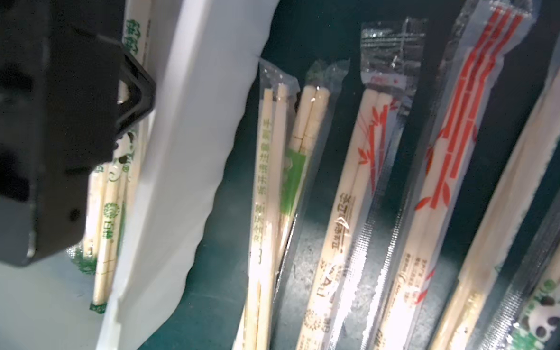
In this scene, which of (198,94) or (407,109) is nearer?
(198,94)

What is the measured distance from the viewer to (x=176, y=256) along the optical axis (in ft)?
0.462

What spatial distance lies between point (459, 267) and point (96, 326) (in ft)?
0.610

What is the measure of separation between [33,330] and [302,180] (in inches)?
6.12

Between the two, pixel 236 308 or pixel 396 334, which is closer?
pixel 396 334

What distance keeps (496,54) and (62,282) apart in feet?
0.791

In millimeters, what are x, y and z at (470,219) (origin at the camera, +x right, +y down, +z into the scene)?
(74, 16, 121)

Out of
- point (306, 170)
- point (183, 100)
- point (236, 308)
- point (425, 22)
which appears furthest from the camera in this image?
point (236, 308)

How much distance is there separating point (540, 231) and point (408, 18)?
0.288 ft

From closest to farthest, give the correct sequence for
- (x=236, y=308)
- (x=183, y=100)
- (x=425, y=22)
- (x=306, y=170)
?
(x=183, y=100)
(x=425, y=22)
(x=306, y=170)
(x=236, y=308)

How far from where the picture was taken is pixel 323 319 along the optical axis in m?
0.145

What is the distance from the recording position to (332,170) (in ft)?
0.454

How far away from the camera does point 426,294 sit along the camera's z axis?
129 millimetres

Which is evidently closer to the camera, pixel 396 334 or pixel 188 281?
pixel 396 334

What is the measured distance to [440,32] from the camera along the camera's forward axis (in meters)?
0.118

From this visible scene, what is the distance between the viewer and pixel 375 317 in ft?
0.448

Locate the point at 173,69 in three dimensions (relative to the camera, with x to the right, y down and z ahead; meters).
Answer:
(-0.029, -0.026, 0.090)

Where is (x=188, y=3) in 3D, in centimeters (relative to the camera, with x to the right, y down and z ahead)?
(-2.3, -4.0, 8.6)

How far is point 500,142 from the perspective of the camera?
115 mm

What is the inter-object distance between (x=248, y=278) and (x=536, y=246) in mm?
119

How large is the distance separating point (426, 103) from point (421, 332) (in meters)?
0.089

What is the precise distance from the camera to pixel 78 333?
0.168 metres

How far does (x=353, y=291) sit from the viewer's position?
0.139 metres
